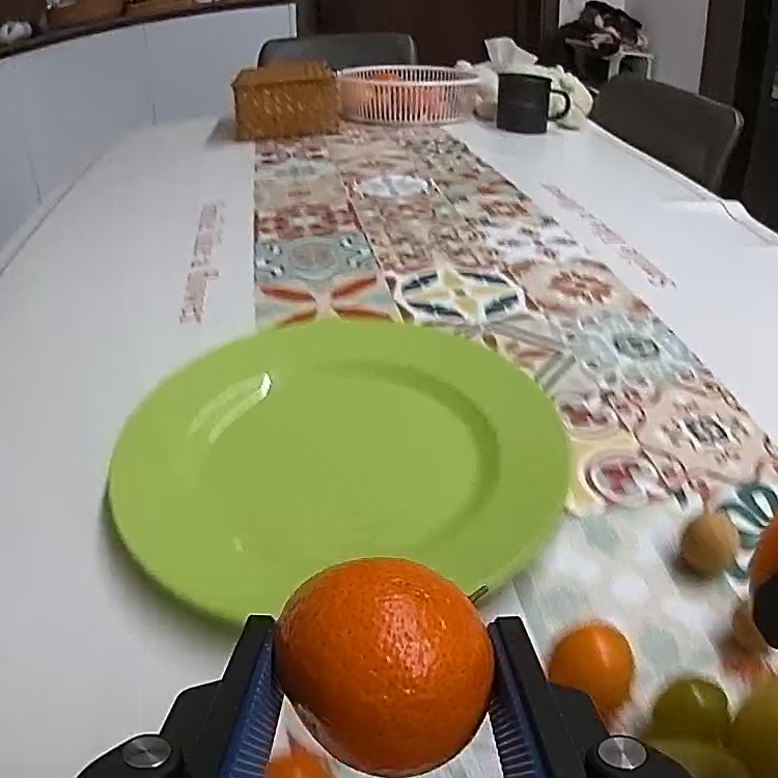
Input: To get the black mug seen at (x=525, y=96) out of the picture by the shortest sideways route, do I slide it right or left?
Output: right
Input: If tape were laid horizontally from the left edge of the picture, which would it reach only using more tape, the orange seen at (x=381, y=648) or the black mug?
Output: the black mug
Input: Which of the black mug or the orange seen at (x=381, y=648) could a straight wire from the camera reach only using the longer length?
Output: the black mug
